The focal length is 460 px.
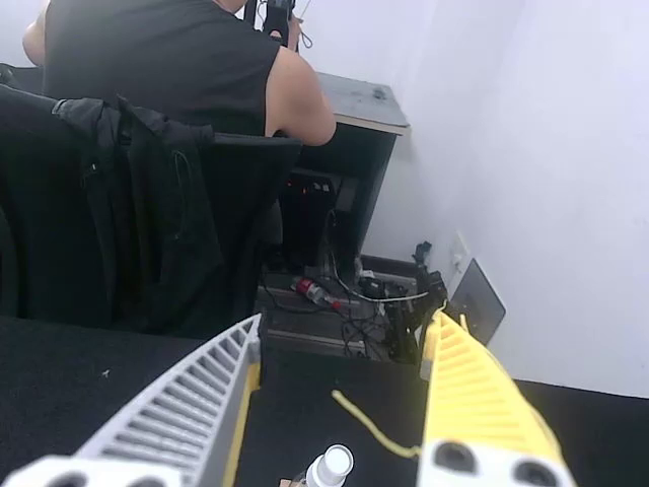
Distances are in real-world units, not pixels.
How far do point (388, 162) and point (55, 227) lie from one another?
1133mm

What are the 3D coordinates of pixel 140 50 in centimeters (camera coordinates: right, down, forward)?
(-26.4, -28.7, 70.7)

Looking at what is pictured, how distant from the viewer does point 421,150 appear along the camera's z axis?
5.163ft

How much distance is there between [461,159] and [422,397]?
118.0 centimetres

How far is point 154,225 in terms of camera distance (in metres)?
0.656

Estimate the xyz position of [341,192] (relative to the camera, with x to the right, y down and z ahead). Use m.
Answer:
(0.104, -0.167, 1.678)

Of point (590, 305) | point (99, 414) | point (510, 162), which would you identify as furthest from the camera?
point (510, 162)

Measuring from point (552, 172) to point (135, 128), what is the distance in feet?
3.088

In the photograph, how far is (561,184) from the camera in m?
1.057

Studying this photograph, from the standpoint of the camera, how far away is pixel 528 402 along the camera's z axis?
0.534m

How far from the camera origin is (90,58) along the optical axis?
0.707 meters

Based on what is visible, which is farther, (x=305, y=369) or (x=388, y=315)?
(x=388, y=315)

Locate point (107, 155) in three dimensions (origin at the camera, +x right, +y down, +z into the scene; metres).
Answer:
(-0.261, -0.105, 0.588)

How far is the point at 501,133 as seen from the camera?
1.345 metres

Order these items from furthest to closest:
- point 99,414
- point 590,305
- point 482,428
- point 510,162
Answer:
point 510,162 > point 590,305 > point 99,414 > point 482,428

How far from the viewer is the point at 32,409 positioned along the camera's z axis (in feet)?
1.387

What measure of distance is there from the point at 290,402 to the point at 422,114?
1265mm

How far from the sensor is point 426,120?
60.27 inches

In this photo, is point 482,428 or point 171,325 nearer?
point 482,428

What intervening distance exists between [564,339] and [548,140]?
18.76 inches

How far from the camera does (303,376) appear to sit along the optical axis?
50.4cm

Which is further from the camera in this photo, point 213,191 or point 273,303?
point 273,303

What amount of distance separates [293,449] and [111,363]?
212 mm
